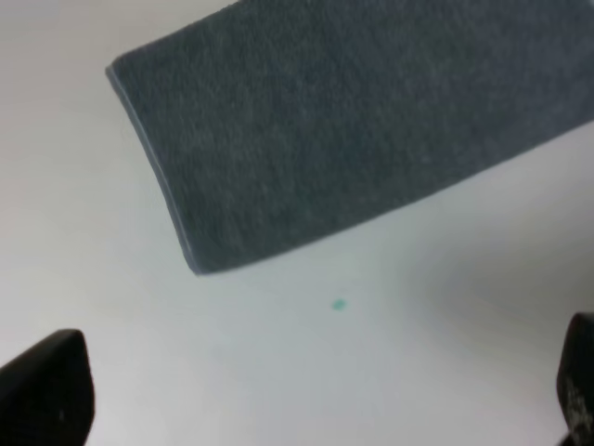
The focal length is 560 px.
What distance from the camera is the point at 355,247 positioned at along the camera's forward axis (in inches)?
12.81

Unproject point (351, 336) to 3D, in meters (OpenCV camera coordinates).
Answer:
(0.032, 0.066, 0.319)

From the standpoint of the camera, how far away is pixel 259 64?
33.6 centimetres

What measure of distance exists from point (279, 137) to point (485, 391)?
183 mm

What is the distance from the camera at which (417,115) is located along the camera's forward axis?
1.077 ft

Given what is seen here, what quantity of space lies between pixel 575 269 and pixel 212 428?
0.728 feet

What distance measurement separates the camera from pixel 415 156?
325 millimetres

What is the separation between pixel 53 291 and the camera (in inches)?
12.78

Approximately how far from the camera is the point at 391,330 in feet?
1.046

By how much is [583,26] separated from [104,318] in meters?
0.323

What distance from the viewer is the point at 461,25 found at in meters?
0.333

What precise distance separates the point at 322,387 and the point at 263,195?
0.370 feet

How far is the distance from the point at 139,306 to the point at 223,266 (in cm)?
5.2

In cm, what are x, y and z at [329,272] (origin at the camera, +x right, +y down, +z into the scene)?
(2.0, 3.0, 32.4)

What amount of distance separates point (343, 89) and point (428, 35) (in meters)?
0.059

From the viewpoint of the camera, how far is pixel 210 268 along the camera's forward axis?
0.323 meters

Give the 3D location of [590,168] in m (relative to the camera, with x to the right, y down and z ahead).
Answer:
(0.171, -0.030, 0.330)

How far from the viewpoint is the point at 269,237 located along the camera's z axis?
32.4 cm
